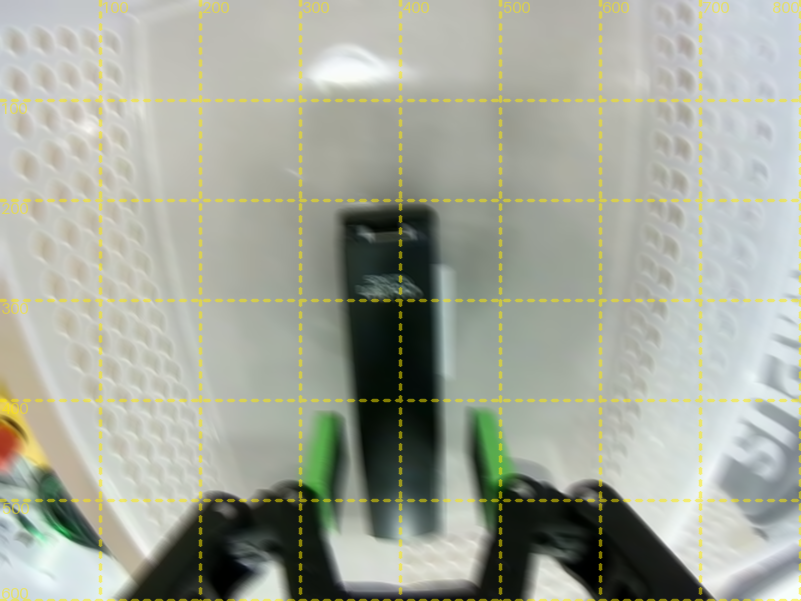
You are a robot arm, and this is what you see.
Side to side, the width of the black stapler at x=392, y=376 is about 2.6 cm.
